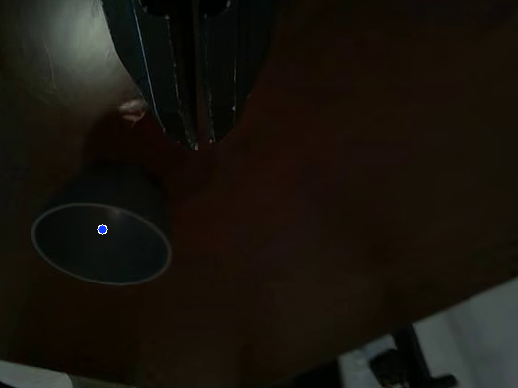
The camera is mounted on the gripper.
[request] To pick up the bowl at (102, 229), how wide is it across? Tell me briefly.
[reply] 7.8 centimeters or so.
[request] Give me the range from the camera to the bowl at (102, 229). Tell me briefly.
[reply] Roughly 27.0 centimeters from the viewpoint.
